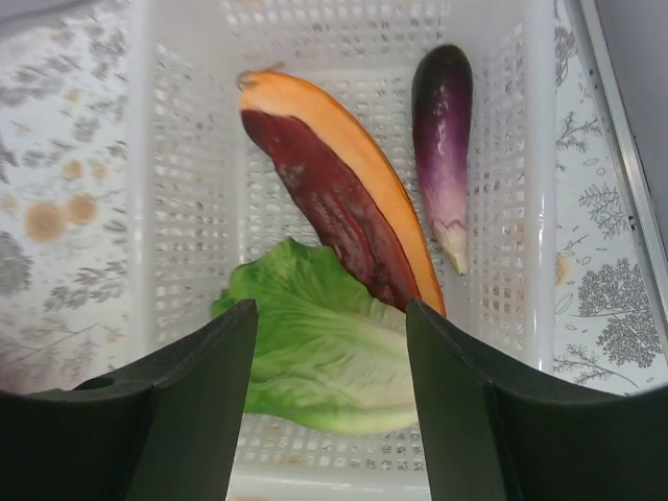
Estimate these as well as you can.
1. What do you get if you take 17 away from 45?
Taking 17 away from 45 leaves 28.
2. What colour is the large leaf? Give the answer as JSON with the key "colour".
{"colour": "green"}
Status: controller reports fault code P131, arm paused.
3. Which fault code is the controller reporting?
The controller is reporting fault code P131.
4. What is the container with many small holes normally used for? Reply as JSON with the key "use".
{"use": "holding and carrying things"}
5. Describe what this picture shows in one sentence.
Two dark gripper fingers reach over a white plastic basket holding a green leaf, a purple eggplant and an orange and maroon wedge, on a surface with a plant pattern.
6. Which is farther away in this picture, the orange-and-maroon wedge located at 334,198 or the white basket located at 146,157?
the orange-and-maroon wedge
